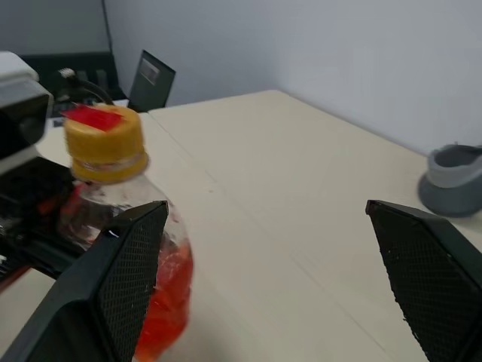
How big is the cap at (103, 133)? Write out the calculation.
True size ≈ 3.5 cm
Endpoints: (97, 104), (114, 184)
Size in pixels = √((114 − 97)² + (184 − 104)²) = 82 px
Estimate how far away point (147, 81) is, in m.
0.936
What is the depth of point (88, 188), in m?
0.129
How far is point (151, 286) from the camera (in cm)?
8.6
